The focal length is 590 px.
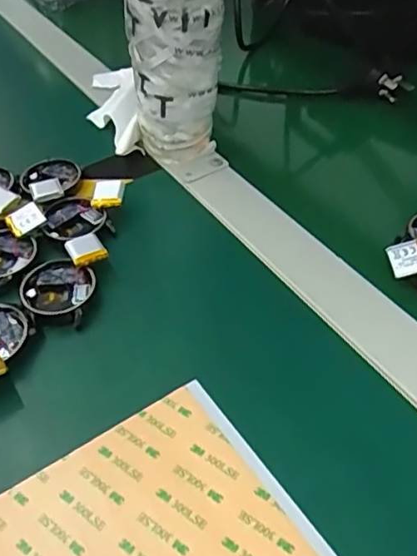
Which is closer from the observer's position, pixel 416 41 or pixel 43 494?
pixel 43 494

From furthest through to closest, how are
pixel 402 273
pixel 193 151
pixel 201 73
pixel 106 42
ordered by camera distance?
1. pixel 106 42
2. pixel 193 151
3. pixel 201 73
4. pixel 402 273

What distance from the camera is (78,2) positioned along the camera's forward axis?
2.430 feet

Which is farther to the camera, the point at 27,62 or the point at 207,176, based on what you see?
the point at 27,62

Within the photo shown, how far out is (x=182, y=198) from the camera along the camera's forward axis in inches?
16.71

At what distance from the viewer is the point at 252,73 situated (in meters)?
0.743

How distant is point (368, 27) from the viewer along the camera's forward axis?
56.4 centimetres

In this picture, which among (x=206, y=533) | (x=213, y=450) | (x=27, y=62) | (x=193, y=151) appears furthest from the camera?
(x=27, y=62)

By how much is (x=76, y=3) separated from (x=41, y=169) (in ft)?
1.348

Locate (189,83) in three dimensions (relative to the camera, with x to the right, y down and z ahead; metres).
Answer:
(-0.013, -0.135, 0.400)

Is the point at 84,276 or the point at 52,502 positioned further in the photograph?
the point at 84,276

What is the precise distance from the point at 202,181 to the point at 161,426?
0.661 ft

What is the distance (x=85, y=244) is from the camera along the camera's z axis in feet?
1.233

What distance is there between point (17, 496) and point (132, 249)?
18.3cm

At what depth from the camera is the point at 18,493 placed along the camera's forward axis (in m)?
0.273

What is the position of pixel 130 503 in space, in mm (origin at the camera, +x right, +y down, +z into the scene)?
(-35, 100, 269)

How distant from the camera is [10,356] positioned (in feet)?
1.036

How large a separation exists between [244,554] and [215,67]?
0.300 meters

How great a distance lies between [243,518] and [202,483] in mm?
24

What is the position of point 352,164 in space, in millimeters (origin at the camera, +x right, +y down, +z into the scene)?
(185, -146, 757)

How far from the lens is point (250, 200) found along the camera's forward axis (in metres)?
0.412

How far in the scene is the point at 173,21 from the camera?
1.196ft
